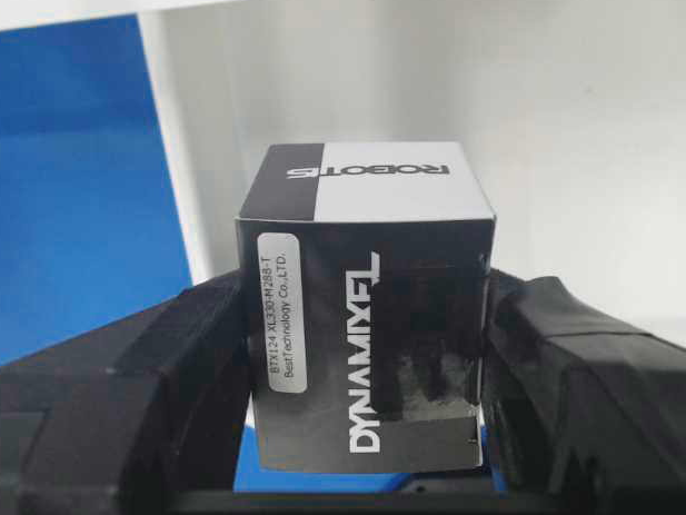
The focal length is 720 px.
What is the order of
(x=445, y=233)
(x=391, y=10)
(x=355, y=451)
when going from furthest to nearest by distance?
1. (x=391, y=10)
2. (x=355, y=451)
3. (x=445, y=233)

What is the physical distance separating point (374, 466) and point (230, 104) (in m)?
0.205

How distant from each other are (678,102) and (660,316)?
0.329 feet

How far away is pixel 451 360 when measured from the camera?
0.140 metres

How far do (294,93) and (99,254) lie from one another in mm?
125

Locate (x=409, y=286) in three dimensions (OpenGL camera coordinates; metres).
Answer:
(0.012, -0.005, -0.133)

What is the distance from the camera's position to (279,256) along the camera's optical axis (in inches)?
5.16

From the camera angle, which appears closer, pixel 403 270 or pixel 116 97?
pixel 403 270

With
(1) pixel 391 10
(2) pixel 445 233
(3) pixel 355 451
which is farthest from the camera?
(1) pixel 391 10

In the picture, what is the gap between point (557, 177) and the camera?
1.051ft

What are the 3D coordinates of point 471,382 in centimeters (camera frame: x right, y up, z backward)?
(2.5, -2.5, -14.2)

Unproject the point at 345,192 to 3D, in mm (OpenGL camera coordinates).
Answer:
(0, 13, -141)

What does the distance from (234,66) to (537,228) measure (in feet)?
0.500

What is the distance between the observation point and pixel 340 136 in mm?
320

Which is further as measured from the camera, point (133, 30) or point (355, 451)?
point (133, 30)

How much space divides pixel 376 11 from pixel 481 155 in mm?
76

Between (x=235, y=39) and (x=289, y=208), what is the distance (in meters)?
0.192

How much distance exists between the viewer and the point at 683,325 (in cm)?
34.4

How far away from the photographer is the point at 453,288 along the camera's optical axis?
13.3 centimetres

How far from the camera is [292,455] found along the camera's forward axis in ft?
0.500

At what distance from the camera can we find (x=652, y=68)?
0.301 metres

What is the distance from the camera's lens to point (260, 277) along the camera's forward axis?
0.134m

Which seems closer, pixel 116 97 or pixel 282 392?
pixel 282 392
